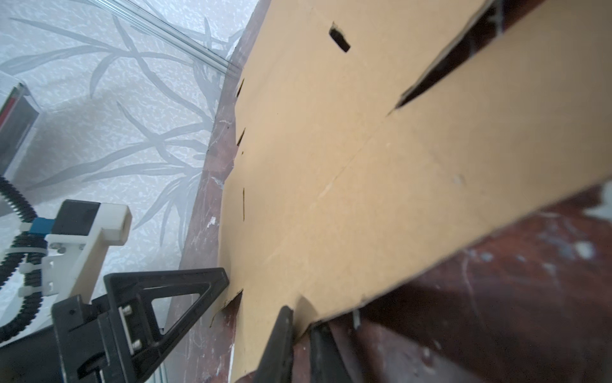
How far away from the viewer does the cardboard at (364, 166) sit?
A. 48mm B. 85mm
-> B.
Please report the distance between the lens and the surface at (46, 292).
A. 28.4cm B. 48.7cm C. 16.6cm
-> C.
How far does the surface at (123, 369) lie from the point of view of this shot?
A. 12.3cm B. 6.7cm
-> A.
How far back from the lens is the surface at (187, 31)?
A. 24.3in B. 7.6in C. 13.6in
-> A.
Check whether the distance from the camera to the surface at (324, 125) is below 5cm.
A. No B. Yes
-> A.
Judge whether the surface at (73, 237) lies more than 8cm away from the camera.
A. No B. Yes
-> B.
